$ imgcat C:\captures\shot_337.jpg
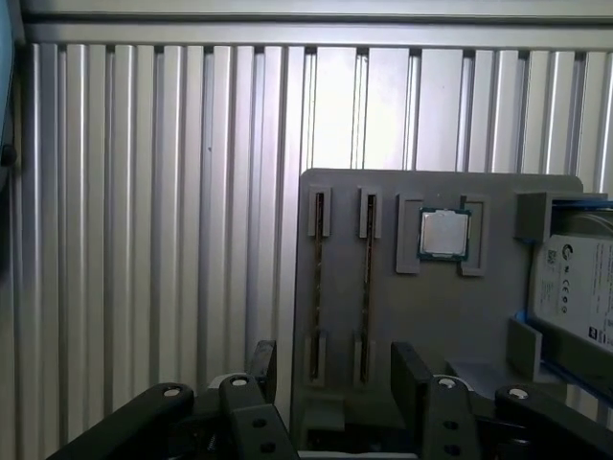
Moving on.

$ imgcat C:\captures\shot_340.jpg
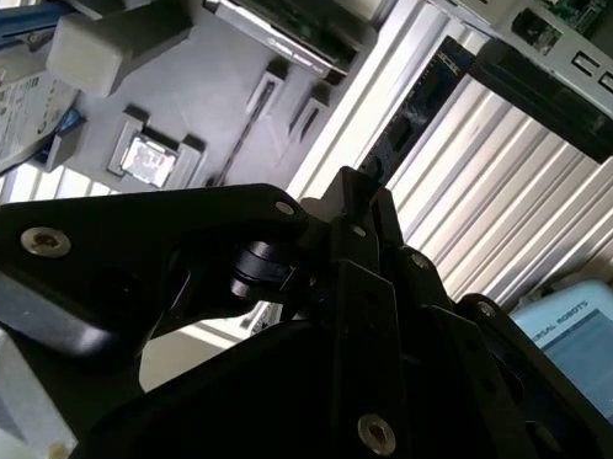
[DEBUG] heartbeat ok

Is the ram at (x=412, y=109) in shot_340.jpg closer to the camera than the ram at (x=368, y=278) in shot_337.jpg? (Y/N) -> Y
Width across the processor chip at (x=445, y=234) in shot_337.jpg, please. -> About 3.5cm
